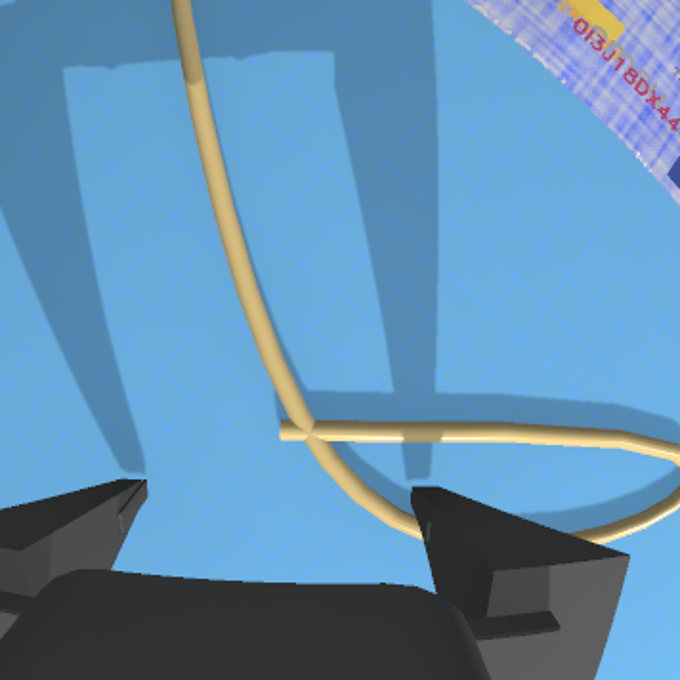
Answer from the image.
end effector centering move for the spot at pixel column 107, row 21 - Left 5.2 cm, up 14.0 cm
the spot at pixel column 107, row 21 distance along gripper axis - 0.5 cm
